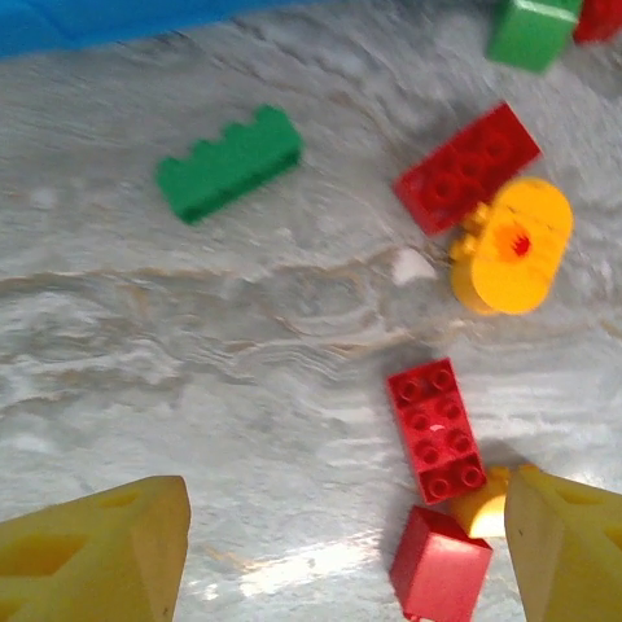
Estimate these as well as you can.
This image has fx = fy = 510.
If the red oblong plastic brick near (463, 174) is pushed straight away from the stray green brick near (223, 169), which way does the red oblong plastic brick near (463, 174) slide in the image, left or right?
right
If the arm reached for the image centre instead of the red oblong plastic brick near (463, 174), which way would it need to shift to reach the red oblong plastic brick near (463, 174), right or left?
right
